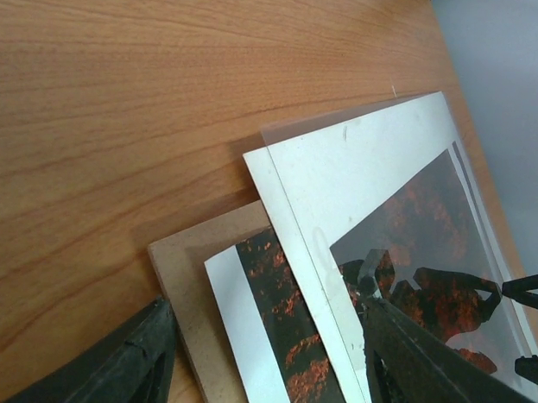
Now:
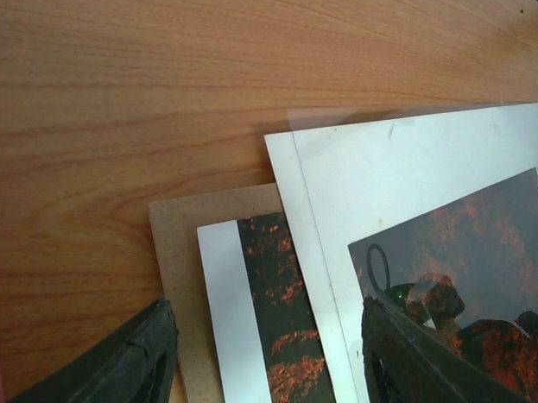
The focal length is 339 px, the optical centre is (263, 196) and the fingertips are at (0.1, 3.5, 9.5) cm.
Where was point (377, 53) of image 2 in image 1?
[265, 62]
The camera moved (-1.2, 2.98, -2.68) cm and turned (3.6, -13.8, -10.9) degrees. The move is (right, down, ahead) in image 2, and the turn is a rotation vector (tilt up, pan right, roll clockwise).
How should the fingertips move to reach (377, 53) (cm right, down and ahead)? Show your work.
In image 1: (265, 62)
Lens distortion: small
Corrected for the turn = (265, 62) rotated by (-3.6, 13.8, 10.9) degrees = (371, 92)
Shift in y = 92 − 53 = 39 px
Pixels from centre = 92 − 196 = -104 px
Depth = (focal length × move down − pixels from centre × move ahead) / shift = (339 × 2.98 − (-104) × (-2.68)) / 39 = (1010.22 − 278.72) / 39 = 731.5 / 39 = 18.8 cm
Right of the camera = (x − centre x) × depth / focal length = (377 − 263) × 18.8 / 339 = 6.3 cm
Down from the camera = (y − centre y) × depth / focal length = (53 − 196) × 18.8 / 339 = -7.9 cm
From the fingertips = (right, down, depth) − fingertips = (6.3, -7.9, 18.8) − (0.1, 3.5, 9.5) = (6.2, -11.4, 9.3) cm
Would closing now pinch that exact spot? no
